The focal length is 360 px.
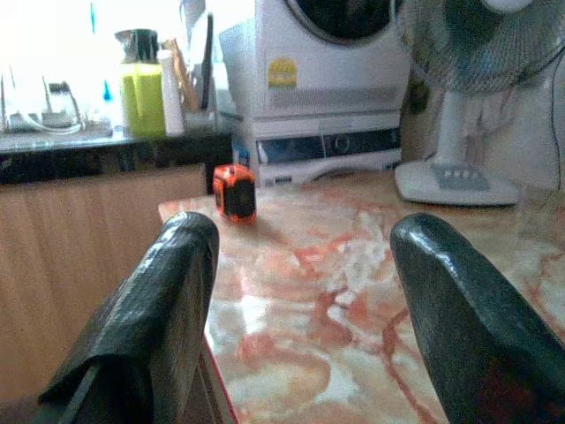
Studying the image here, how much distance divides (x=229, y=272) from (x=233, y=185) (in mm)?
208

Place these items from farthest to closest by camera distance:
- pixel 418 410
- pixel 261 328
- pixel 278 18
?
1. pixel 278 18
2. pixel 261 328
3. pixel 418 410

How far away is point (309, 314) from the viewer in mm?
409

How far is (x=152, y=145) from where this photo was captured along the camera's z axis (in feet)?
3.472

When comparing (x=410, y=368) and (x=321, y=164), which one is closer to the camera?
(x=410, y=368)

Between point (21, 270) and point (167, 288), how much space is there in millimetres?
1229

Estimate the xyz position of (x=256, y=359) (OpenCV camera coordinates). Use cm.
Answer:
(-2.7, 14.5, 34.6)

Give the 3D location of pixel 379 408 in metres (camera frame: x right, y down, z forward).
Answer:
(0.078, 0.163, 0.290)

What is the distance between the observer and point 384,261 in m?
0.523

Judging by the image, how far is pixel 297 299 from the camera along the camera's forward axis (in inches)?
17.28

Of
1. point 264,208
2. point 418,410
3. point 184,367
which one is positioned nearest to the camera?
point 184,367

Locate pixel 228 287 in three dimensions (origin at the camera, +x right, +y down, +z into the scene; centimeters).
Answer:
(-7.4, 10.1, 46.9)

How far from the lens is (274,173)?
42.96 inches

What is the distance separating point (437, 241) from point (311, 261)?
1.478 ft

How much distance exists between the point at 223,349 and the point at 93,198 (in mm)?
864

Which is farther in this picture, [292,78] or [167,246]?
[292,78]

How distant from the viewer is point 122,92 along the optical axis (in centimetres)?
111.7

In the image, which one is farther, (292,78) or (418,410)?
(292,78)

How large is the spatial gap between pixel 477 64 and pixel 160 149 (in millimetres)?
853

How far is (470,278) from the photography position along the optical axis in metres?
0.070

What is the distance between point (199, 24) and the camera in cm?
116.7

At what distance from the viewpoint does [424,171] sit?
2.689 ft

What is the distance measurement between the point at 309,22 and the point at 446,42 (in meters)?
0.415
